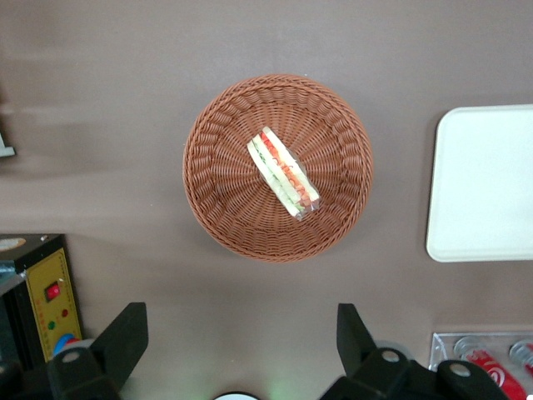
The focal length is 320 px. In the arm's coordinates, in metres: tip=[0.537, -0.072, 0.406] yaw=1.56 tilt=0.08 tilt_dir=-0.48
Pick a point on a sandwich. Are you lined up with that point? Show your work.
Sandwich: at (283, 174)
Going straight down, the gripper lands at: (268, 178)
Gap right in the image ≈ 0.025 m
Gap up in the image ≈ 0.021 m
Image right, in the arm's axes = (cos(yaw), sin(yaw)) = (cos(1.56), sin(1.56)) = (0.011, 1.000)
Image up, in the arm's axes = (-sin(yaw), cos(yaw)) = (-1.000, 0.011)
Move = gap right × image right + gap up × image up = 0.025 × (0.011, 1.000) + 0.021 × (-1.000, 0.011) = (-0.021, 0.025) m
New position = tip + move = (0.537, -0.072) + (-0.021, 0.025) = (0.516, -0.047) m
Distance to move = √((-0.021)² + 0.025²) = 0.033 m
Lined up (within 0.02 m)? 0.033 ≥ 0.02, so no
